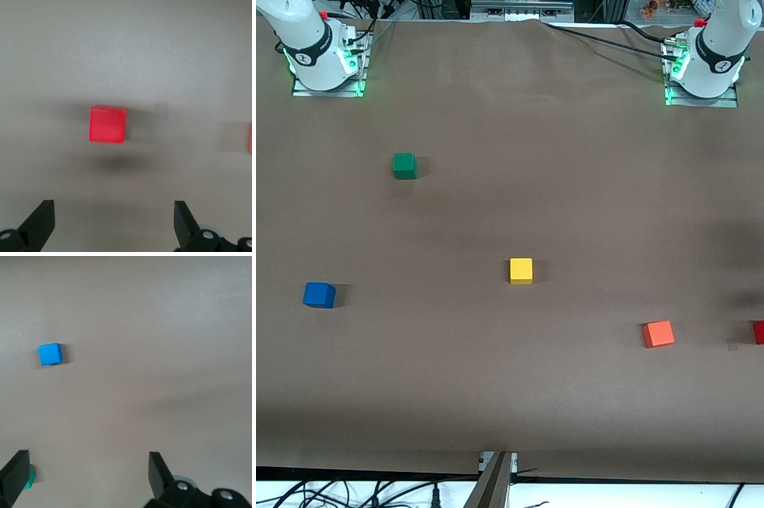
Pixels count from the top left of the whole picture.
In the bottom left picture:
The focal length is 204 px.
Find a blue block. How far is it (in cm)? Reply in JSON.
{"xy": [50, 355], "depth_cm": 50.6}
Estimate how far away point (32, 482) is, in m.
0.591
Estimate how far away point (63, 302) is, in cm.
52.5
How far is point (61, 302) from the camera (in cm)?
52.5
